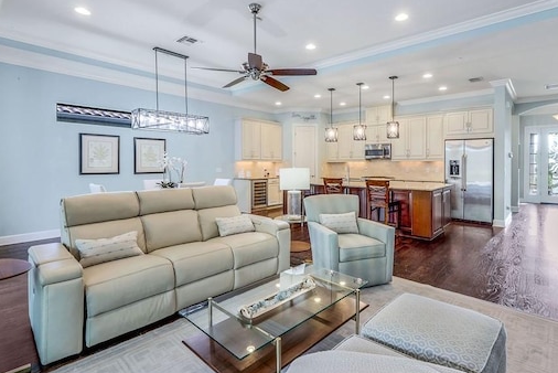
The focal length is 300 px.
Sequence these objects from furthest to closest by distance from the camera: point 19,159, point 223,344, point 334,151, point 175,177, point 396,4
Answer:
point 334,151 → point 175,177 → point 19,159 → point 396,4 → point 223,344

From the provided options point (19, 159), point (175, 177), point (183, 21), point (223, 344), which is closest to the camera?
point (223, 344)

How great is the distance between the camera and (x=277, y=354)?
5.41 ft

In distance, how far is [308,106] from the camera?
8.22 m

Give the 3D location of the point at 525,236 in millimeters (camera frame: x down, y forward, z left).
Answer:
(878, 5143, -4354)

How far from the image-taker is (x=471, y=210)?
6279mm

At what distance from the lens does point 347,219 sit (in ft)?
11.7

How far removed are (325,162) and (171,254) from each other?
6733 millimetres

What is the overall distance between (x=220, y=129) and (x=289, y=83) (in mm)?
2395

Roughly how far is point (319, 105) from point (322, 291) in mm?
6503

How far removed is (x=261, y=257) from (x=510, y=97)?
656 centimetres

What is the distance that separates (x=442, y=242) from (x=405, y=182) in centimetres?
178

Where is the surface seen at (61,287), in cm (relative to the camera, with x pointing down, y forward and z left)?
(65, 212, 142)

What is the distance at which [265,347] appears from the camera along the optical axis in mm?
1786

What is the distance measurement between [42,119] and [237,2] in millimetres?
3962

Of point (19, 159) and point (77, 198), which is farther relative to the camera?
point (19, 159)

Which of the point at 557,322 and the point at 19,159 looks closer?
the point at 557,322

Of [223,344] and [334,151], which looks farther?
[334,151]

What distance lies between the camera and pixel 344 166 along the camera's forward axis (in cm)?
894

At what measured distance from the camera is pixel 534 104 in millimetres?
7124

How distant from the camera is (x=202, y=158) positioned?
7.17m

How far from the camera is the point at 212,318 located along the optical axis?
2.06 m

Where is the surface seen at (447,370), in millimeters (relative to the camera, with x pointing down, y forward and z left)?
(719, 1197, -665)
